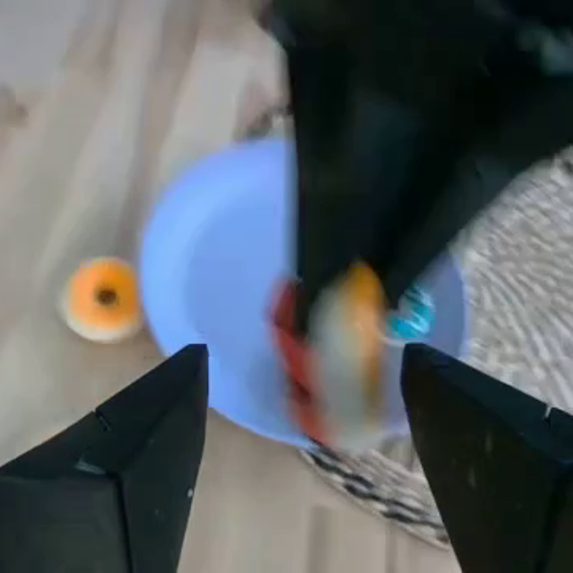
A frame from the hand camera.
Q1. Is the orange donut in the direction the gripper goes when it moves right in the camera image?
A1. No.

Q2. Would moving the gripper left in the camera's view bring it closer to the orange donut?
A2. Yes.

